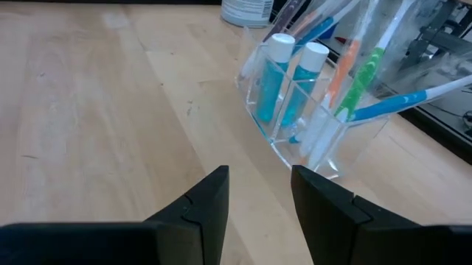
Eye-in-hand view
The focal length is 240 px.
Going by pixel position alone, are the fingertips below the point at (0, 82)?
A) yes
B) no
A
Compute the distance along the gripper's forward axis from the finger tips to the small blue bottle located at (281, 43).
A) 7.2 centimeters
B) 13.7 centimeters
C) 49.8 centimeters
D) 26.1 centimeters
B
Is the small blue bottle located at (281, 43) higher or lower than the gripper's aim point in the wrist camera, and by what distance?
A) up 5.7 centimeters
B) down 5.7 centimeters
A
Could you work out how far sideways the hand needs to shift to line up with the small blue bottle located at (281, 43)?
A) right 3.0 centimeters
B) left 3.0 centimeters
A
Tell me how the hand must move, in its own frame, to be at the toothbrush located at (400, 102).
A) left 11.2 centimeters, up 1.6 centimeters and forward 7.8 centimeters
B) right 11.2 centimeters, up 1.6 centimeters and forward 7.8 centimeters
B
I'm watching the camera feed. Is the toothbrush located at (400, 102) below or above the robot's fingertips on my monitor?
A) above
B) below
A
